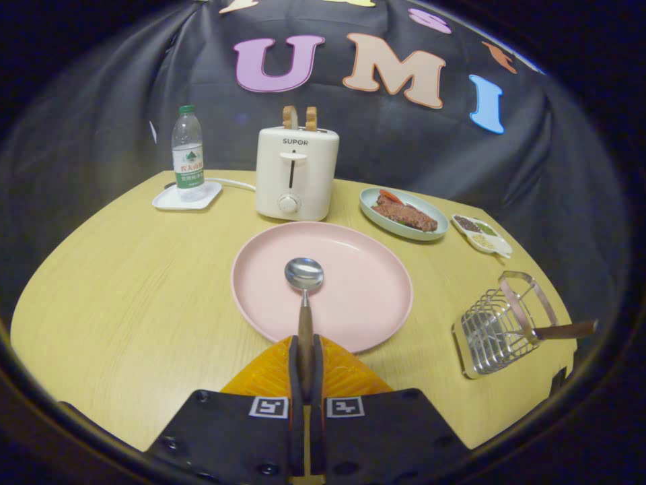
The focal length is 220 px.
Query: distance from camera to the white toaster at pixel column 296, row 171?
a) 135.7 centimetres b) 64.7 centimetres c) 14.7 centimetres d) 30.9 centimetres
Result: d
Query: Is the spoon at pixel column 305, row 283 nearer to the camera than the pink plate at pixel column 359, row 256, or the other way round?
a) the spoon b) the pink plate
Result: a
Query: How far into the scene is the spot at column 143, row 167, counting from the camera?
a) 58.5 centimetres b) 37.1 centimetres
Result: a
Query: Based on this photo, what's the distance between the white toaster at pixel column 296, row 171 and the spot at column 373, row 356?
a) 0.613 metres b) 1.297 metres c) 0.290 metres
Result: c
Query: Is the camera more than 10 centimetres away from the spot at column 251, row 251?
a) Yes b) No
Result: a
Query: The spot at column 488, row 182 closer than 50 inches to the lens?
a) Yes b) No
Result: a
